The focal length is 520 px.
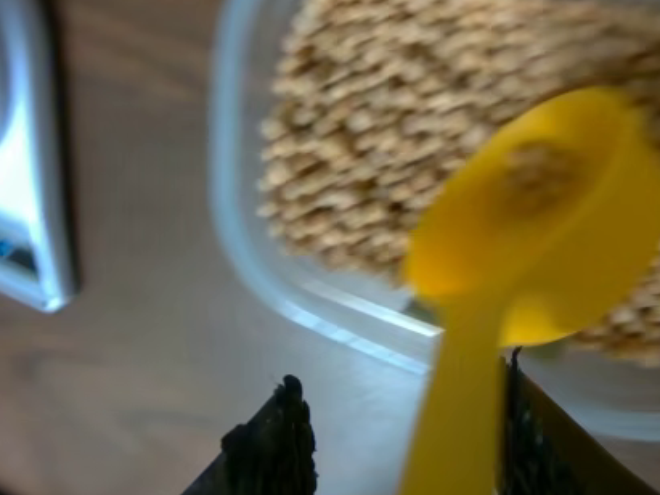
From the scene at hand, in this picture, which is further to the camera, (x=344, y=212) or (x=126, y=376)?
(x=126, y=376)

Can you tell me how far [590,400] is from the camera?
0.447ft

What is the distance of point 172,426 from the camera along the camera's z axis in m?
0.351

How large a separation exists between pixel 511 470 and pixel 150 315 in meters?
0.275

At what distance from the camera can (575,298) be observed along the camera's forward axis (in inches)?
4.62

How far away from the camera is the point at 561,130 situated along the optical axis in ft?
0.431

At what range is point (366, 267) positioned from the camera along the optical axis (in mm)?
167

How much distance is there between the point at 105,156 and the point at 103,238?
50 millimetres

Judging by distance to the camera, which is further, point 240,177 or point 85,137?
point 85,137

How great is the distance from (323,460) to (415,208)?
193mm

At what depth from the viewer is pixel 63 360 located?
0.376 meters

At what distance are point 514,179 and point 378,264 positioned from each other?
2.01 inches

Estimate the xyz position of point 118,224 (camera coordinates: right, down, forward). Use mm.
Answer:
(-116, -13, 301)

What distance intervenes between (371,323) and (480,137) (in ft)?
0.216

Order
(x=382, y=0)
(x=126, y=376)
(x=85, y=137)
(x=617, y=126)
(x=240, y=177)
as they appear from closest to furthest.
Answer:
1. (x=617, y=126)
2. (x=382, y=0)
3. (x=240, y=177)
4. (x=85, y=137)
5. (x=126, y=376)

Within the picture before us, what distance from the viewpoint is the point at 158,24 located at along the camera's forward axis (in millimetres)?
241

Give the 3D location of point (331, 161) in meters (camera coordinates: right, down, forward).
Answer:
(0.001, -0.027, 0.165)

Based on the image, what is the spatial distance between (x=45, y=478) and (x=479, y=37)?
48.3 cm

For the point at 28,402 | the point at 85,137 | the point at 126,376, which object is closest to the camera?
the point at 85,137

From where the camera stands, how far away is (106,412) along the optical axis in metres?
0.377

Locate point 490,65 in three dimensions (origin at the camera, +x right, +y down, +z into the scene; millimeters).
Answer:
(45, -51, 141)

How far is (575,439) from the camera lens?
6.7 centimetres

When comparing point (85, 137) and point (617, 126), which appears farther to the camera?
point (85, 137)
